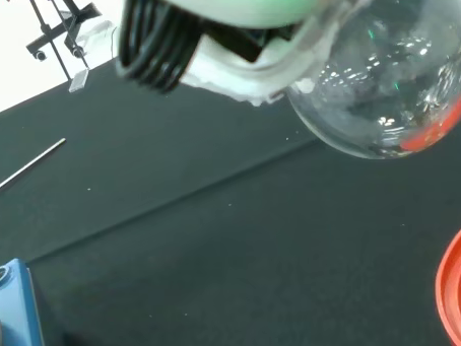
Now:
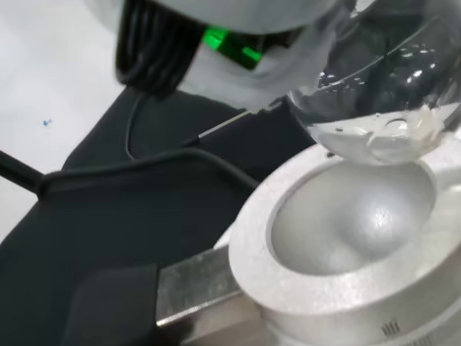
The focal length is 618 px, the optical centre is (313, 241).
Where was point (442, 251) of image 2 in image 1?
out of view
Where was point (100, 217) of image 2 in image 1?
out of view
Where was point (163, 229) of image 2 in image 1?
out of view
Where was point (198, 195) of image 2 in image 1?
out of view
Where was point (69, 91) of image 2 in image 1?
out of view
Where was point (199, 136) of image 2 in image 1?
out of view
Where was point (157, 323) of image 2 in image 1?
out of view
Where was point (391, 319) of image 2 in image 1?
out of view
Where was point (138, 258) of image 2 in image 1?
out of view
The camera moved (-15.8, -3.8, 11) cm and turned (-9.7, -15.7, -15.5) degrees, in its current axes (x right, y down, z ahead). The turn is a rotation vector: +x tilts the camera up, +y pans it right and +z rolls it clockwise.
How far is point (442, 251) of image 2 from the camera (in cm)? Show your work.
Same point in image 1: out of view, so can't triangulate
Depth ≈ 15.7 cm
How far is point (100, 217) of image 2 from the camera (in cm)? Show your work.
Same point in image 1: out of view, so can't triangulate
Depth ≈ 47.3 cm
